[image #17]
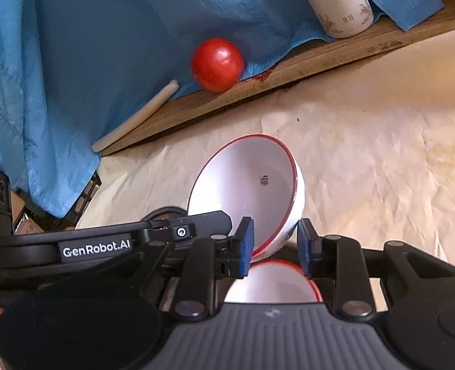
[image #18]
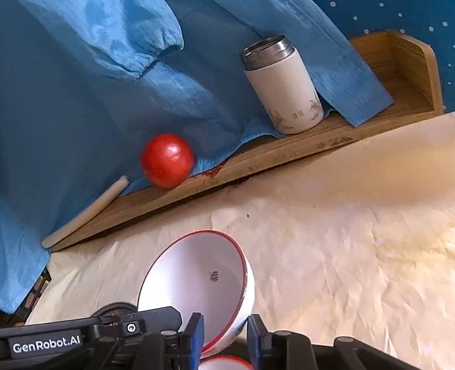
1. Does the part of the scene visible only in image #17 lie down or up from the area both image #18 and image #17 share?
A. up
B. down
B. down
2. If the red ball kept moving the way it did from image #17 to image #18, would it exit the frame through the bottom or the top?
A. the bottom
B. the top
A. the bottom
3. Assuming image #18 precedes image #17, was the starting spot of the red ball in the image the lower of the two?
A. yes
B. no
A. yes
